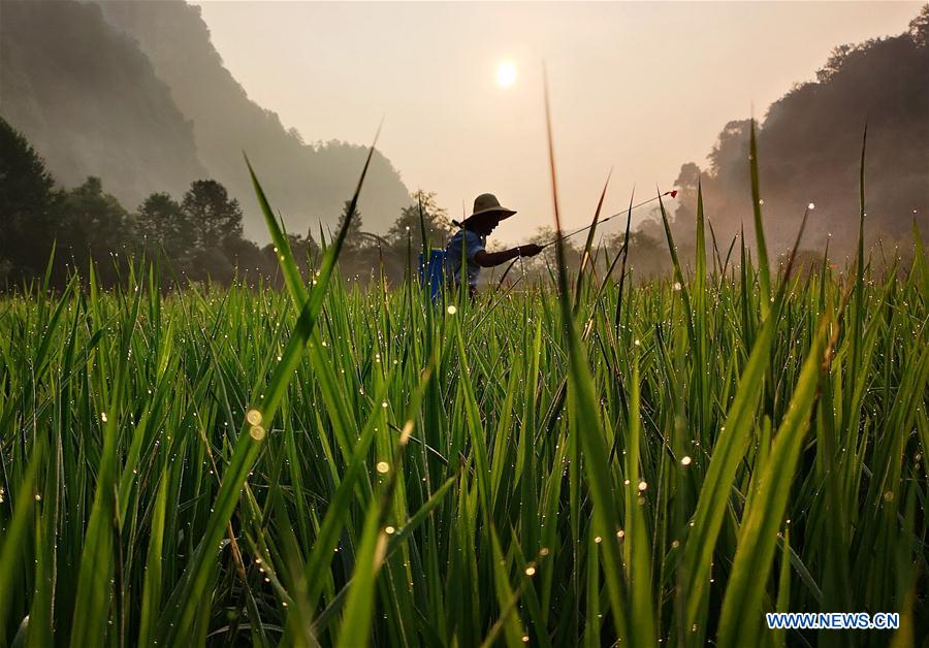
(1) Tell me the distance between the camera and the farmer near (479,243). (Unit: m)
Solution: 4.33m
